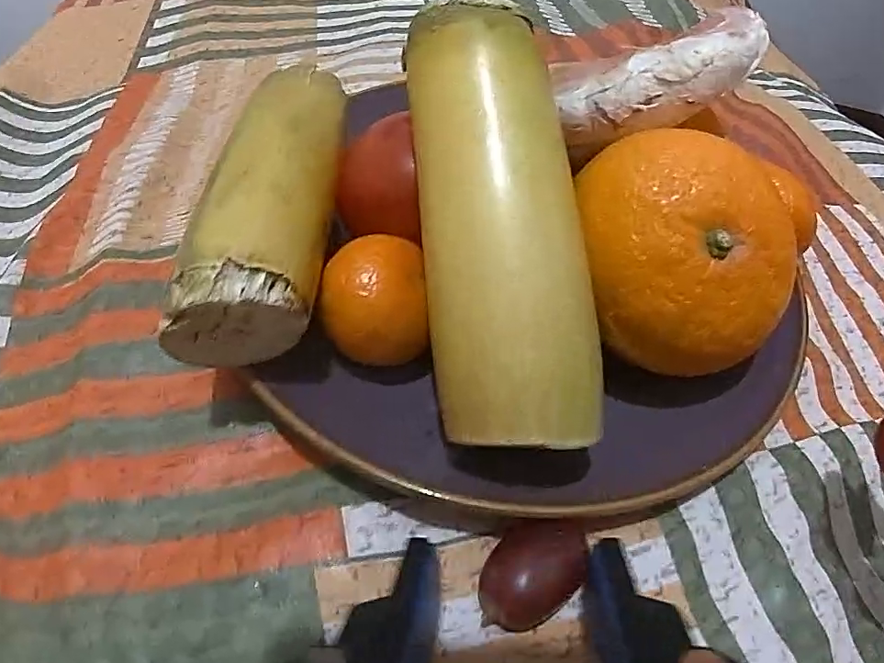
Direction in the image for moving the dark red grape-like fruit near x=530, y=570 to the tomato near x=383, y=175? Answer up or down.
up
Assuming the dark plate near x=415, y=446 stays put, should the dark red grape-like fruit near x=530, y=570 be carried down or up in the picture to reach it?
up
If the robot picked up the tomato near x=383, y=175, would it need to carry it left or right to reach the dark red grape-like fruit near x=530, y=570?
right
